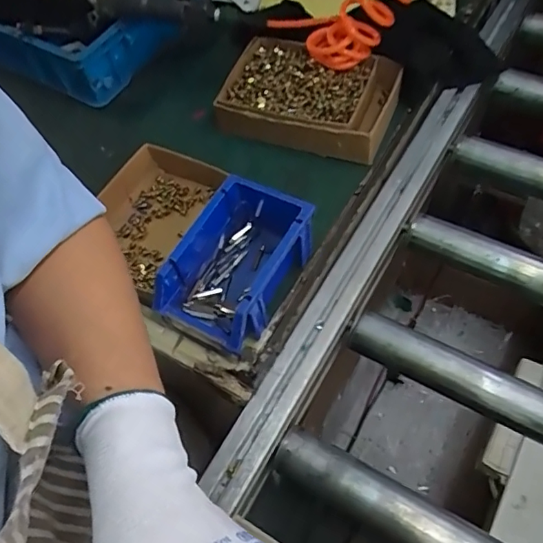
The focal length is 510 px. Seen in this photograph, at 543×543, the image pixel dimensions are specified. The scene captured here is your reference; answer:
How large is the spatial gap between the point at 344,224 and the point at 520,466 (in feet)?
1.27

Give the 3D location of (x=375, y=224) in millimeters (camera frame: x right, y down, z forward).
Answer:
(119, -54, 585)

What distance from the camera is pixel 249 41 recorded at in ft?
2.34

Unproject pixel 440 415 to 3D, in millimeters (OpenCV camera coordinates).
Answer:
(376, 321, 1138)

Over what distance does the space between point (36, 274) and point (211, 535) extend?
17.5 centimetres

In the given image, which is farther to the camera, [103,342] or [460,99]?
[460,99]

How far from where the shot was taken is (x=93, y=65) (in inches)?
28.42

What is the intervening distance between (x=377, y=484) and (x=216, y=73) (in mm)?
536

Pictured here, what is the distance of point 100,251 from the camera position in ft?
1.07

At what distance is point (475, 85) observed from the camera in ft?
2.65

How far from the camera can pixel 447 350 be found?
1.736 ft

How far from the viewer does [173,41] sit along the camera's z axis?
0.71 metres

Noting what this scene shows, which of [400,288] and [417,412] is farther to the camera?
[400,288]

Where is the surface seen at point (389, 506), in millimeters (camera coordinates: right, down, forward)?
(105, 210, 456)

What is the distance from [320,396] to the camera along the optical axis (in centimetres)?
98.5

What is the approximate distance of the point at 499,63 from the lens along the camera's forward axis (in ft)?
2.65

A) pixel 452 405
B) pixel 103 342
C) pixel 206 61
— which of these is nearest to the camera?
pixel 103 342

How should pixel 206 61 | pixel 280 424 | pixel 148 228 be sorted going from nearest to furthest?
pixel 280 424 → pixel 148 228 → pixel 206 61

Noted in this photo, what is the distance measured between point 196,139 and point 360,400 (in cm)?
71.9

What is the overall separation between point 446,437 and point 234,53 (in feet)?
3.02

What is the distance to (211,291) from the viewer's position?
0.53 m

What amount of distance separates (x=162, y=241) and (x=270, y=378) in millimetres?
209

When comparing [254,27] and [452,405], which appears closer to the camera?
[254,27]
